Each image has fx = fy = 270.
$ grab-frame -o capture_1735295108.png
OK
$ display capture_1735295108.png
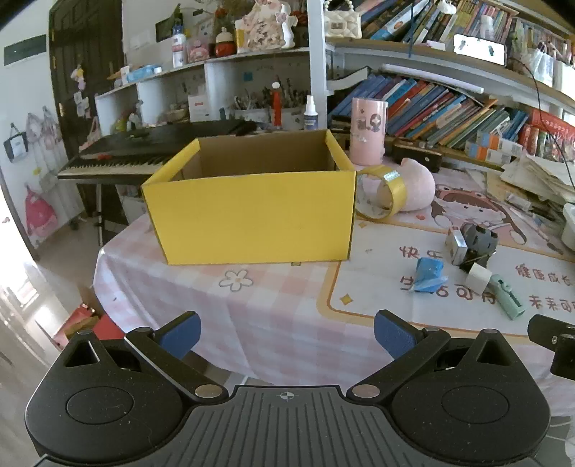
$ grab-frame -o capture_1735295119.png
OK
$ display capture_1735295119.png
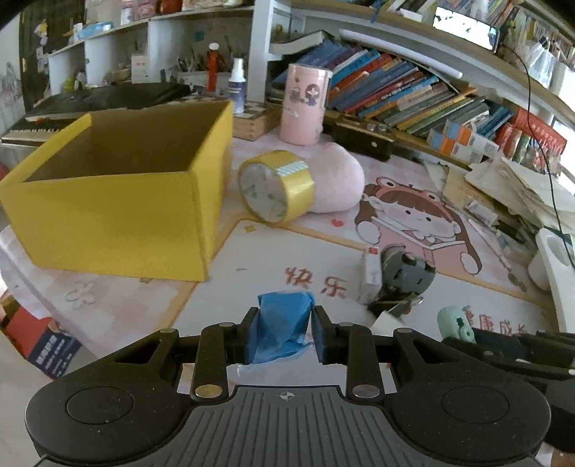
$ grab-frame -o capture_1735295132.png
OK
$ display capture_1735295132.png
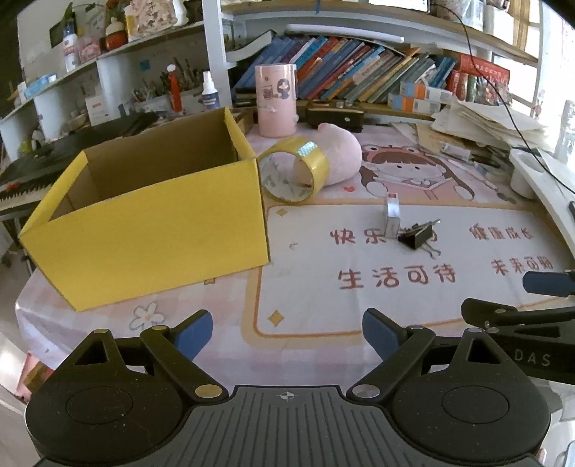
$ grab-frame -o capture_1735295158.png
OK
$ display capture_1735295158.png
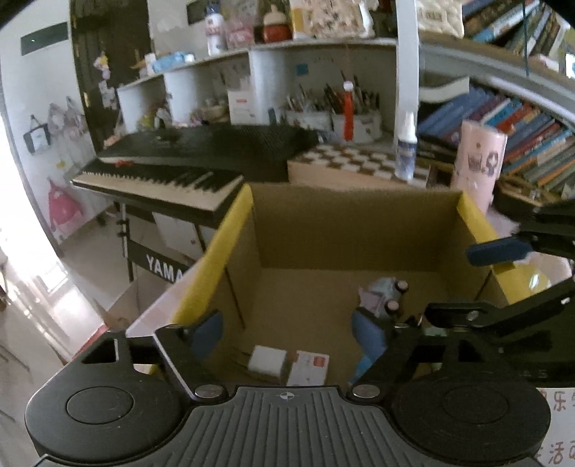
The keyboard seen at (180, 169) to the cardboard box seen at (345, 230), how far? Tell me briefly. Approximately 20.3 in.
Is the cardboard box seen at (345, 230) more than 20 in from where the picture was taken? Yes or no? No
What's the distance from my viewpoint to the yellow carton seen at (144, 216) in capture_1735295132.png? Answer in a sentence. The yellow carton seen at (144, 216) in capture_1735295132.png sits about 7.8 in away.
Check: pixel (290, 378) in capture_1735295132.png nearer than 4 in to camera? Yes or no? No
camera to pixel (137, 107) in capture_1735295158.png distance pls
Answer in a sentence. That's 40.9 in.
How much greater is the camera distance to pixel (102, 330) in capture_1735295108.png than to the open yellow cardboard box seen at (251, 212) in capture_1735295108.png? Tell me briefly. 19.5 in, approximately.
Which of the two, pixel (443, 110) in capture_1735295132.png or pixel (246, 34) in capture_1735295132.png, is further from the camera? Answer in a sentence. Pixel (246, 34) in capture_1735295132.png sits farther back.
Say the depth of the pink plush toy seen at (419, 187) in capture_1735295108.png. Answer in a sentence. Its depth is about 15.7 in.
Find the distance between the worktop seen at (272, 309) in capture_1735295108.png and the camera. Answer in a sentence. That's 11.2 in.
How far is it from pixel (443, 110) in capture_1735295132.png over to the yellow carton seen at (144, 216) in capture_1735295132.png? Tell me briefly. Around 30.7 in, point to point.
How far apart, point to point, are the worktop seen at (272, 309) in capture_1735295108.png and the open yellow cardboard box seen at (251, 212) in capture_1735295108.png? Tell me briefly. Looks like 4.3 in.
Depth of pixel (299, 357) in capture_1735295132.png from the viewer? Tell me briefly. Close to 8.3 in.
